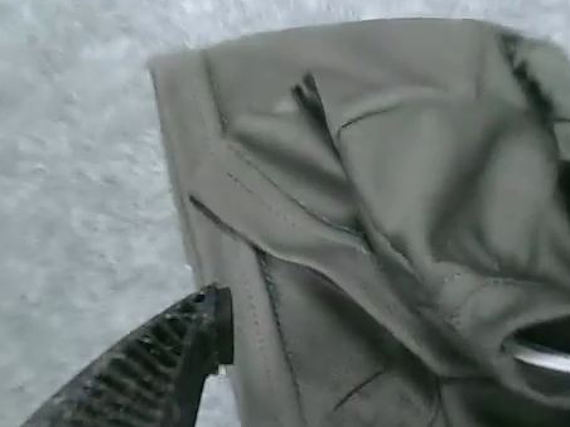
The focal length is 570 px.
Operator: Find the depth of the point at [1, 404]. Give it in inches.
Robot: The camera is 6.2 inches from the point at [1, 404].
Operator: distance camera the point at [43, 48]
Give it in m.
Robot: I'd say 0.174 meters.
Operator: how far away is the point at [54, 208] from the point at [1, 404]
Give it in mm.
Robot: Best guess: 57 millimeters.
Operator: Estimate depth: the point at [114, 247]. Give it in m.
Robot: Depth: 0.166 meters.
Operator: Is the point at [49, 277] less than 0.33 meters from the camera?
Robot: yes
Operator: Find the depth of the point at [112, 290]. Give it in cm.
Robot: Around 16.4 centimeters.
